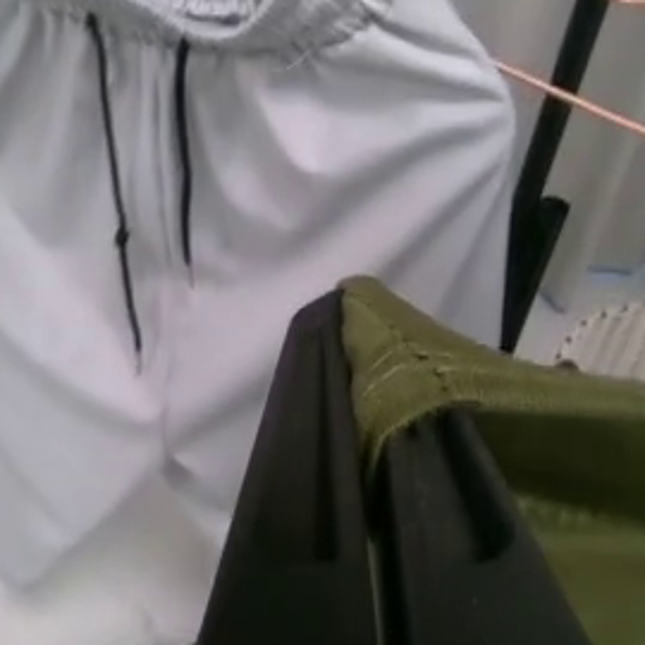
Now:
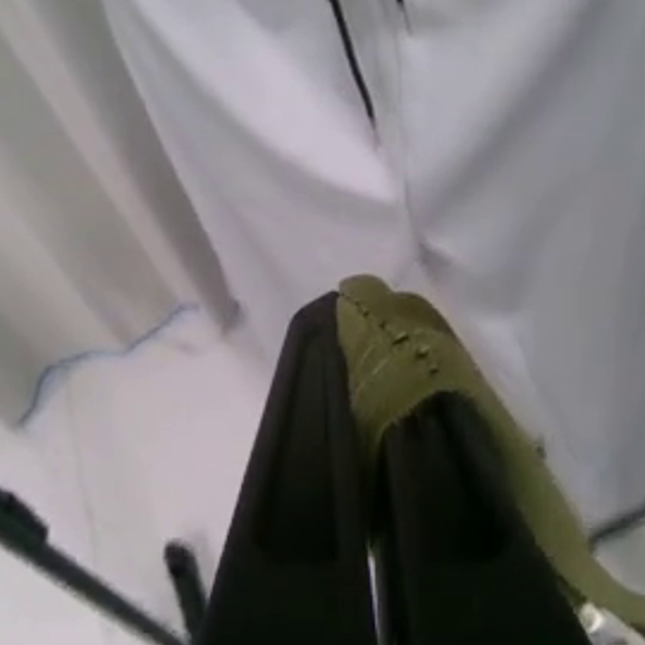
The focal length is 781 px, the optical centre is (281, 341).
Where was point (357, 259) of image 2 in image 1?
[96, 458]
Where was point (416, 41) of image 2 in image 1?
[196, 292]
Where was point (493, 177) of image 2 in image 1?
[239, 425]
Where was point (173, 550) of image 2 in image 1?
out of view
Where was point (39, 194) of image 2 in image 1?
out of view
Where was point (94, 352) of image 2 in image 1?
out of view
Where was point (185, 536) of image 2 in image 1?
out of view
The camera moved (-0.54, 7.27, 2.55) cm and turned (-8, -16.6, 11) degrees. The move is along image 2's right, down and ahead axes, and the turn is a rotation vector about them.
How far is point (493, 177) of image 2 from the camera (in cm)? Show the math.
In image 1: (239, 425)
Lens distortion: small
Corrected for the turn = (239, 425) rotated by (8, 16.6, -11) degrees = (474, 301)
Disparity in y = 301 - 177 = 124 px
Pixels from centre = 301 - 341 = -40 px
Depth = (focal length × move down - pixels from centre × move ahead) / disparity = (781 × 7.27 - (-40) × 2.55) / 124 = (5677.87 - (-102)) / 124 = 5779.87 / 124 = 46.6 cm
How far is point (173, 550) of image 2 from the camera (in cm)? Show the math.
In image 1: out of view, so can't triangulate
Depth by eye ≈ 114.4 cm
